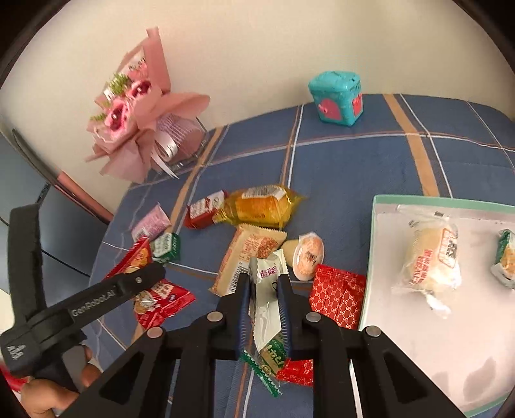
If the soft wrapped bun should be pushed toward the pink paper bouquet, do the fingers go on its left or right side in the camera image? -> right
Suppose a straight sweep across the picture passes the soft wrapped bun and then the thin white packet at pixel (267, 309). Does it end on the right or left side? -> left
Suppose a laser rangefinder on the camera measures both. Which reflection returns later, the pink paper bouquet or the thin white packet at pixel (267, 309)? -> the pink paper bouquet
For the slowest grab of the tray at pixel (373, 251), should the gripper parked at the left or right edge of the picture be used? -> left
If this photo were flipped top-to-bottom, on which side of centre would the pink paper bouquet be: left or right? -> left
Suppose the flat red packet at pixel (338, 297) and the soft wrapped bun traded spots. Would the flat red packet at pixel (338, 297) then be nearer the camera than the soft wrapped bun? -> yes
